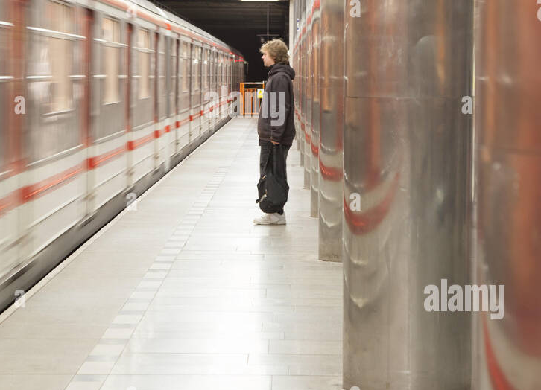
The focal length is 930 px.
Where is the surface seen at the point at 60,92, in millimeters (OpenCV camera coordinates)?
(-1851, -902, 8147)

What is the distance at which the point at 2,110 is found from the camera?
6.35 m

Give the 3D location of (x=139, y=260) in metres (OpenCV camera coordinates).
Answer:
(-1.17, 0.59, 8.34)

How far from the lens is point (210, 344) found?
5.78 metres

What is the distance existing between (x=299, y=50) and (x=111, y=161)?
34.8 feet

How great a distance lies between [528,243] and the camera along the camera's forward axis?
7.78 ft

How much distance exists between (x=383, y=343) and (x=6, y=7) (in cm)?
355

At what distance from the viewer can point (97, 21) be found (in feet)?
32.3

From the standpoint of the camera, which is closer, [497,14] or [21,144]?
[497,14]

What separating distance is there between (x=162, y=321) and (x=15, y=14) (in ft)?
8.04

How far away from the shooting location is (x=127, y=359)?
5.42 meters

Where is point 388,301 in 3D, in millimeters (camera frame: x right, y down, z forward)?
(606, 548, 4856)

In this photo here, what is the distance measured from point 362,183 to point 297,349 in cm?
131

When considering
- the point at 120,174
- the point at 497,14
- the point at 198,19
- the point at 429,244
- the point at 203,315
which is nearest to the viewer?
the point at 497,14

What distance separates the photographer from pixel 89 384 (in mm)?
4944

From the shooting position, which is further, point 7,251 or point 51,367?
point 7,251

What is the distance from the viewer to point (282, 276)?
25.7ft

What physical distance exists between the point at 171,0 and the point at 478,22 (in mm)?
47810

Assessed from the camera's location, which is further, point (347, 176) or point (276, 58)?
point (276, 58)

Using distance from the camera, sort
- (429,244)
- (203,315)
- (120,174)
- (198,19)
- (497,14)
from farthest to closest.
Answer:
1. (198,19)
2. (120,174)
3. (203,315)
4. (429,244)
5. (497,14)

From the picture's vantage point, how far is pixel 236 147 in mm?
22660

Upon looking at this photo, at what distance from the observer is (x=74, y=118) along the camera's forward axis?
8.85 meters

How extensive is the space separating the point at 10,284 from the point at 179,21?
12.5 m
